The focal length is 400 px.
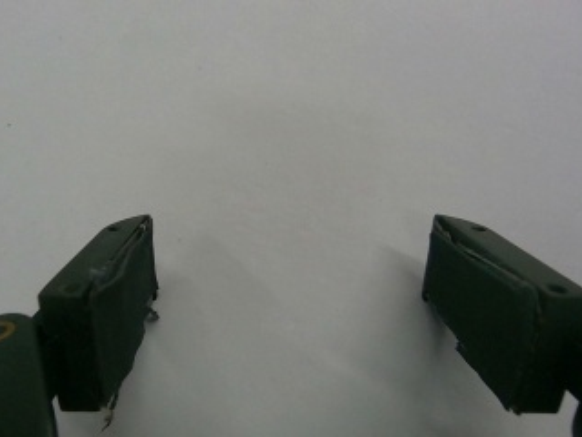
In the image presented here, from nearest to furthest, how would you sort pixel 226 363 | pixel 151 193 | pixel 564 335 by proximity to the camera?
1. pixel 564 335
2. pixel 226 363
3. pixel 151 193

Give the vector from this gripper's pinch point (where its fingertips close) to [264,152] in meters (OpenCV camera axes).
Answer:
(-0.008, -0.029, 0.019)

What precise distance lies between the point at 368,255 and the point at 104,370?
0.08m

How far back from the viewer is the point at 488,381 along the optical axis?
0.244 ft

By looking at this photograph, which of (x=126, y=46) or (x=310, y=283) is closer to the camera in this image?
(x=310, y=283)

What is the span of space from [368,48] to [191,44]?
2.77 inches

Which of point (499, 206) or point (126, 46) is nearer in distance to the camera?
point (499, 206)

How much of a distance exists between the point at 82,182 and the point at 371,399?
10.5 centimetres

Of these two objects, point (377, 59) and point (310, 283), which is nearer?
point (310, 283)

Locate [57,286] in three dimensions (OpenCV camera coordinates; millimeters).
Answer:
(-38, 11, 60)

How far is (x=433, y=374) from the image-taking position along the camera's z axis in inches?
4.11

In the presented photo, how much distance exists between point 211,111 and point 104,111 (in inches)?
1.50

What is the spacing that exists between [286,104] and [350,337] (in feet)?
0.27

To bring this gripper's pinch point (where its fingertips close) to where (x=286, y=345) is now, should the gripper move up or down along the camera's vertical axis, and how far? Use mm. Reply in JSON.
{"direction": "down", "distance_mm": 27}

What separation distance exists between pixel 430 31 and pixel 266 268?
12.6 cm

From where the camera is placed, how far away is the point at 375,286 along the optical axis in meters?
0.11

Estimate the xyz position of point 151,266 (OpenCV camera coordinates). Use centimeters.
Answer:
(-3.2, 1.1, 8.7)

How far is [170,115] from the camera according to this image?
13.6 centimetres

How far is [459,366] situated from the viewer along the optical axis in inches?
4.18

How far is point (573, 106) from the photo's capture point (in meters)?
0.16

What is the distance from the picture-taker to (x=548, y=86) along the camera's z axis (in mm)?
160

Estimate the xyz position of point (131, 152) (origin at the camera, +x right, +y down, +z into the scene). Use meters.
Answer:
(-0.053, -0.022, 0.127)

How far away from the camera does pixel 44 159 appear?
0.12 metres

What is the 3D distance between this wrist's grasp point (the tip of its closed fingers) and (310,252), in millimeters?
8

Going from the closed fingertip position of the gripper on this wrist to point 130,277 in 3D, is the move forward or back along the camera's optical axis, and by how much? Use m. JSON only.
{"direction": "back", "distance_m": 0.040}

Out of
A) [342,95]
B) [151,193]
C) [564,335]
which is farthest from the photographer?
[342,95]

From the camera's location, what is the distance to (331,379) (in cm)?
10.1
